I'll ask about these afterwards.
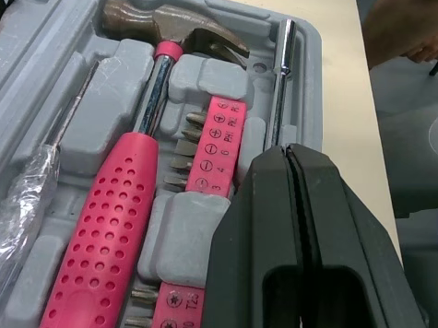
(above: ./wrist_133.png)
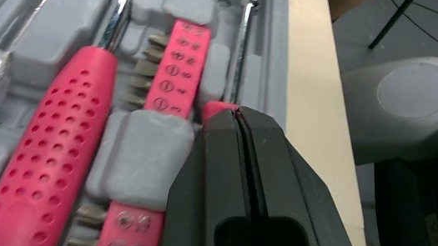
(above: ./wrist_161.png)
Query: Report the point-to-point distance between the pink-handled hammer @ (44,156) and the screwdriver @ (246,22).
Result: 0.098 m
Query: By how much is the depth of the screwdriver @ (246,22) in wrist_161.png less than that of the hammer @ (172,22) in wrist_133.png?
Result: 0.026 m
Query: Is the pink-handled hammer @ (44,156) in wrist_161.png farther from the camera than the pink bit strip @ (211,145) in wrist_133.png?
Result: no
